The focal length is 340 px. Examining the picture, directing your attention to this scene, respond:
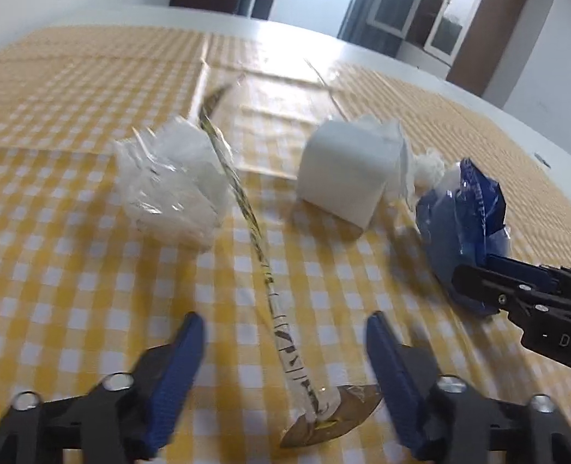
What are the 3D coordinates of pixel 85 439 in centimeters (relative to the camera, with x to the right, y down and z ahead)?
(-4.3, 4.4, 5.2)

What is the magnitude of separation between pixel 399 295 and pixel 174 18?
0.82 meters

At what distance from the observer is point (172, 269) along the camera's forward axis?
0.17m

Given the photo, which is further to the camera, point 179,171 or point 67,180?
point 67,180

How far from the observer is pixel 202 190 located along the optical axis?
0.17m

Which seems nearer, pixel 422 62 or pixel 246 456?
pixel 246 456

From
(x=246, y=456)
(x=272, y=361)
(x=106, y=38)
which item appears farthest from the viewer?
(x=106, y=38)

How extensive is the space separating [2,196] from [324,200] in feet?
0.76

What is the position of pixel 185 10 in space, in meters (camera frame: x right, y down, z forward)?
(-0.294, -0.654, 0.802)

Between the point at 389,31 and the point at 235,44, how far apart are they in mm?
2891

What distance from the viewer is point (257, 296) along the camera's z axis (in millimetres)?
176

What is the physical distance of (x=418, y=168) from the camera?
1.022 feet

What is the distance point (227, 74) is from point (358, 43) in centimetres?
313.8

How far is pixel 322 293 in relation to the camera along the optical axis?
190mm

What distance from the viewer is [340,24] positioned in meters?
3.05

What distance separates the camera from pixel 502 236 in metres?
0.20

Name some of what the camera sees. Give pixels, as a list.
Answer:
- long clear printed wrapper (283, 336)

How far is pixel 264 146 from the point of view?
0.963ft
